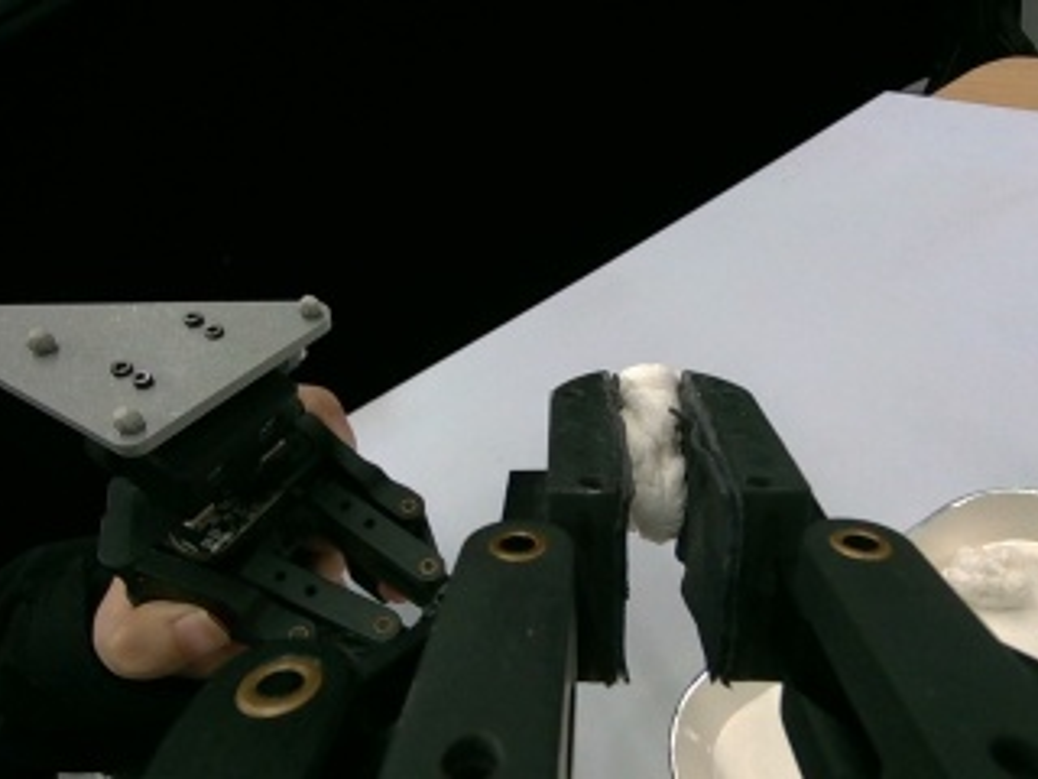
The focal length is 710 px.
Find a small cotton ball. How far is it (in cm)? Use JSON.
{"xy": [987, 569], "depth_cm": 21.0}
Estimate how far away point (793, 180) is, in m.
0.495
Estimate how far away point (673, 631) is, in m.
0.263
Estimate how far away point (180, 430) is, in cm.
16.3
